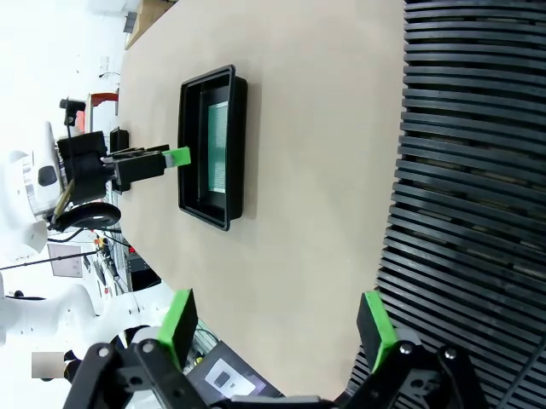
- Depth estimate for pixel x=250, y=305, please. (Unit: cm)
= 39.1
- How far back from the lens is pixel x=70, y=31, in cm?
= 237.8
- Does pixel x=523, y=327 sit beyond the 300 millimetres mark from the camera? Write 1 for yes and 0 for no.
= 0
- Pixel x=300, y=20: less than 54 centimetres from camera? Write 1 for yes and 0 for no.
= 1
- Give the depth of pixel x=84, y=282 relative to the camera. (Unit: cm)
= 268.3
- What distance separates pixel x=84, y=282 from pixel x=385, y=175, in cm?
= 327.2
